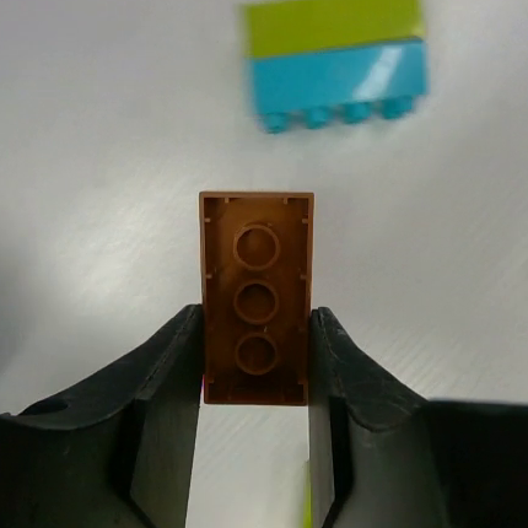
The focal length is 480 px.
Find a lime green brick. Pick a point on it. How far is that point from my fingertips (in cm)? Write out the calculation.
Where the fingertips would meet: pixel (251, 319), depth ≈ 14.9 cm
Lime green brick: pixel (376, 14), depth ≈ 16.1 cm
Forward = object depth - fingertip depth = 16.1 - 14.9 = 1.2 cm
Right of the fingertips ≈ 4.2 cm
Down from the fingertips ≈ -10.2 cm
Distance = √(forward² + right² + down²) = √(1.2² + 4.2² + (-10.2)²) = 11.1 cm
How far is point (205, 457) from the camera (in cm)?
22.3
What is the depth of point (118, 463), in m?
0.066
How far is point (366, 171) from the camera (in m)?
0.201
